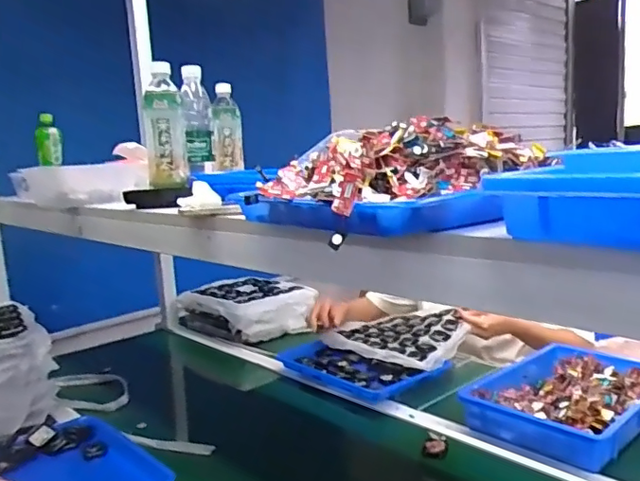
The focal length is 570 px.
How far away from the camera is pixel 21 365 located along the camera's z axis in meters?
1.013

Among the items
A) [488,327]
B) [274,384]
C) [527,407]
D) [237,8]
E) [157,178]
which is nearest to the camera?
[157,178]

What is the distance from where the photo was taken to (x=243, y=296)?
4.916 ft

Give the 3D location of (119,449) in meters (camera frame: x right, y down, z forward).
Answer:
(-0.331, 0.345, 0.935)

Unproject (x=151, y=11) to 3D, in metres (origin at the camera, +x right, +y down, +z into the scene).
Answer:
(-0.428, -0.583, 1.443)

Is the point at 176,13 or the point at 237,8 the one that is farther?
the point at 237,8

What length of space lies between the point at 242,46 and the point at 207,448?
1.197 m

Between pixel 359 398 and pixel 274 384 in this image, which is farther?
pixel 274 384

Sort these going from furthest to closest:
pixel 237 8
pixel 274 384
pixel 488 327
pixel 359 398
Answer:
pixel 237 8 → pixel 274 384 → pixel 488 327 → pixel 359 398

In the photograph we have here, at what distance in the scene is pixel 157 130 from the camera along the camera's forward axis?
833 mm

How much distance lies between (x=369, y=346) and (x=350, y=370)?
97 mm

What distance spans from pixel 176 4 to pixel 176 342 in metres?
0.909

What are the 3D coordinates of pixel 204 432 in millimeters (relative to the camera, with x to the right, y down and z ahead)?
(-308, 509, 1502)

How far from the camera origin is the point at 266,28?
180.5 centimetres

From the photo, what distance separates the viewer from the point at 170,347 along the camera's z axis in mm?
1583

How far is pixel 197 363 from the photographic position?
1.581 metres

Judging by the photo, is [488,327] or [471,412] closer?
[471,412]

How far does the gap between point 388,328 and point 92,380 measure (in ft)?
2.205

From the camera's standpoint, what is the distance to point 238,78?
1.689 m

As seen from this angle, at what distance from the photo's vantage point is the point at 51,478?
2.919 feet

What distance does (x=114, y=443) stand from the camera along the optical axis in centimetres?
94.1

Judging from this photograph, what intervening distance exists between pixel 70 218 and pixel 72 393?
0.436m

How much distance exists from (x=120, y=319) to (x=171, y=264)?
0.681 m
